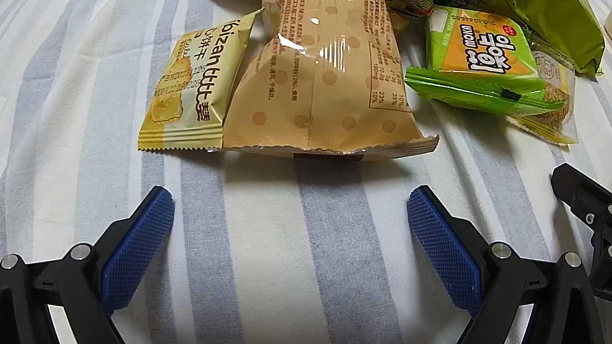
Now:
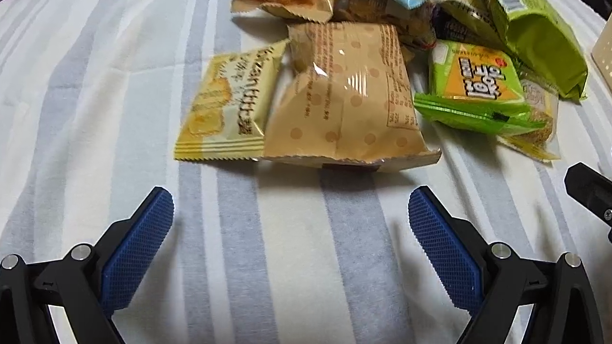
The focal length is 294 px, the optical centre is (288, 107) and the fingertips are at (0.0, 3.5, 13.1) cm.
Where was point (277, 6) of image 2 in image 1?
out of view
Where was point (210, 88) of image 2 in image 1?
[173, 70]
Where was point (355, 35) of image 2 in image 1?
[332, 0]
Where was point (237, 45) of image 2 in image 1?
[209, 20]
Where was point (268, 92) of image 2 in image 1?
[231, 71]
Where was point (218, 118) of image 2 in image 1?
[178, 102]
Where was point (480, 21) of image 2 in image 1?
out of view
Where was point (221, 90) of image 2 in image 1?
[182, 71]
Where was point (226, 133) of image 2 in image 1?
[185, 120]
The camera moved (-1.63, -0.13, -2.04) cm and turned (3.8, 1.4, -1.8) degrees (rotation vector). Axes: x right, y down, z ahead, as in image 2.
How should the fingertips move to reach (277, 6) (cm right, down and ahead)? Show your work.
In image 1: out of view, so can't triangulate
Depth by eye: about 17.0 cm
Right of the camera: about -0.7 cm
Down from the camera: about -6.1 cm
From the fingertips = (right, down, depth) - fingertips = (-0.7, -6.1, 17.0) - (0.0, 3.5, 13.1) = (-0.7, -9.6, 3.9) cm
Between the fingers? no
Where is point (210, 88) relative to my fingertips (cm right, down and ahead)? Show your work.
In image 1: (173, 70)
Lens distortion: too large to triangulate
Depth by eye: about 15.5 cm
Right of the camera = (x - centre x) * depth / focal length = (210 - 288) * 15.5 / 294 = -4.1 cm
Down from the camera = (y - centre y) * depth / focal length = (88 - 107) * 15.5 / 294 = -1.0 cm
From the fingertips = (right, down, depth) - fingertips = (-4.1, -1.0, 15.5) - (0.0, 3.5, 13.1) = (-4.1, -4.5, 2.4) cm
Between the fingers? no
